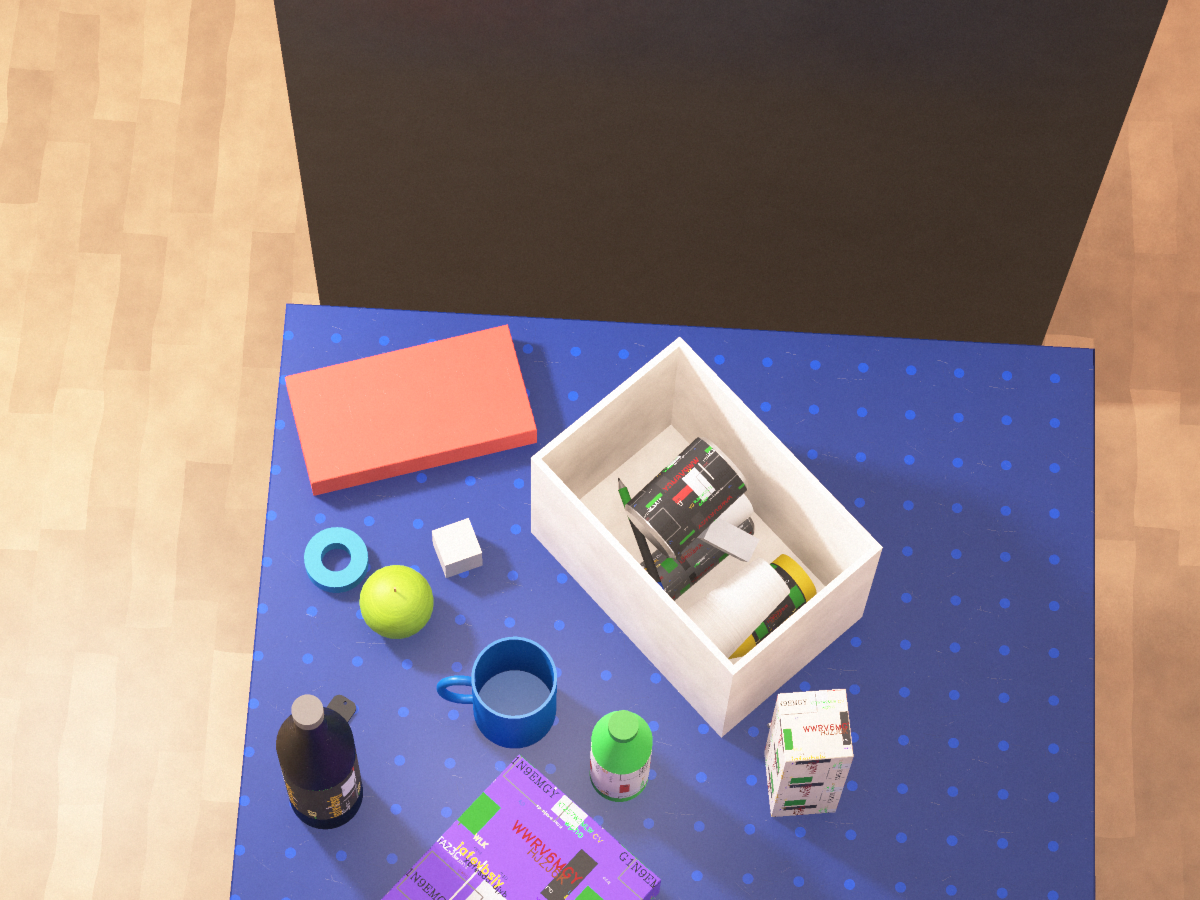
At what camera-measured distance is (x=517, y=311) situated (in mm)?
4100

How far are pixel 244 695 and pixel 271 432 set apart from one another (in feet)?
1.167

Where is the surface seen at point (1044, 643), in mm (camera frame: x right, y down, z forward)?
(466, 203, 3464)

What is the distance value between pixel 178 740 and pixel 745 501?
3.377 ft

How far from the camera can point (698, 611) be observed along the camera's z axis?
10.992ft

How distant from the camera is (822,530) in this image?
3.360 metres

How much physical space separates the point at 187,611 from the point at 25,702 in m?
0.232

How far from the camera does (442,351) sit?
11.576 ft

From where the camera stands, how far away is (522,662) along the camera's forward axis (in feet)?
11.190

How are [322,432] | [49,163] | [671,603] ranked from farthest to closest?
[49,163] → [322,432] → [671,603]

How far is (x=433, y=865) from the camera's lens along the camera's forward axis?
3.309 meters

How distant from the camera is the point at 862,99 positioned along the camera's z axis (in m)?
3.520

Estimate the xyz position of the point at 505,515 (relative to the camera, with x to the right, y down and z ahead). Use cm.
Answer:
(-10.0, 7.0, 350.4)

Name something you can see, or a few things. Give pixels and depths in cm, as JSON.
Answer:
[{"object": "pen", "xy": [640, 538], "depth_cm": 342.1}, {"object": "can", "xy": [686, 497], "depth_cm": 332.6}]

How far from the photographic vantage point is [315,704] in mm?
3113

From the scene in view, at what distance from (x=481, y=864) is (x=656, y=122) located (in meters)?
0.843

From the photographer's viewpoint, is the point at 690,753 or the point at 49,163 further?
the point at 49,163

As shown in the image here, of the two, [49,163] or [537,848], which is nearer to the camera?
[537,848]
